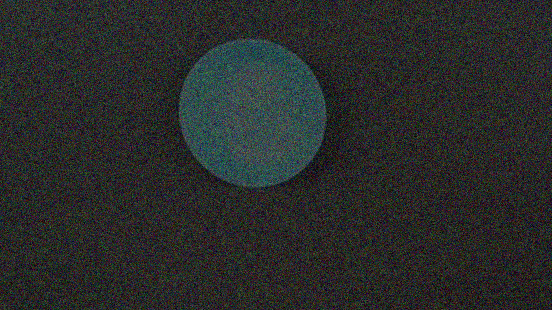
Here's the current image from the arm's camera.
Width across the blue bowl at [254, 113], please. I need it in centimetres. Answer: Roughly 12.2 cm
